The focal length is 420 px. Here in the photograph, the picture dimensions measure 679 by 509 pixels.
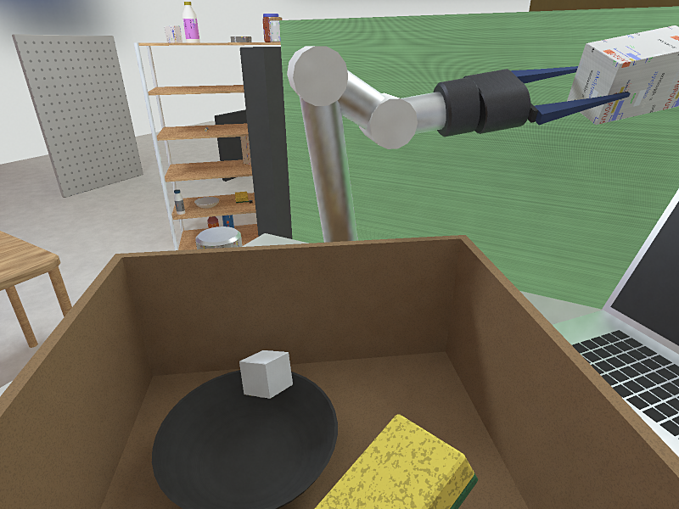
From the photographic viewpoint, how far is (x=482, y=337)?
0.451 meters

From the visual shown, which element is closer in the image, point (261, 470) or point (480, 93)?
point (261, 470)

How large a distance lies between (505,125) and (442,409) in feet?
1.139

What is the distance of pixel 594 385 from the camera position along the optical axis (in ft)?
0.925

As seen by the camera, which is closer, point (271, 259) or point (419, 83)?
point (271, 259)

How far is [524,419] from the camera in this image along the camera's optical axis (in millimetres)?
374

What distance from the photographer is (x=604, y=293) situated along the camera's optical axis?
0.768m

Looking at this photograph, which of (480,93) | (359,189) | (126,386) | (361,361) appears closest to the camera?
(126,386)

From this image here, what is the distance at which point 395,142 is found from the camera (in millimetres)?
514

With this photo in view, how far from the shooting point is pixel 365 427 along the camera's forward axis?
0.458 m

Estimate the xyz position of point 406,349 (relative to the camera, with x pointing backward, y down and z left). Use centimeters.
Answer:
(-56.0, 12.7, -8.9)

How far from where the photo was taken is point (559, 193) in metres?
0.738

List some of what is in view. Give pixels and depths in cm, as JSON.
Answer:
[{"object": "box", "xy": [630, 72], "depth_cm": 50.5}, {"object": "bowl", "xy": [244, 444], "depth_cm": 43.3}, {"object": "block", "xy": [266, 373], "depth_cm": 42.7}]

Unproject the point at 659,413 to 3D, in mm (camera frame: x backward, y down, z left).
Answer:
(-460, 173, -348)

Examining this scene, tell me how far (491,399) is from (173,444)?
0.322 meters

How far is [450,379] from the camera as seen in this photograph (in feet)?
1.712

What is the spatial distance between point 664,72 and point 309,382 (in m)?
0.565

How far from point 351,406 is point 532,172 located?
0.526 meters
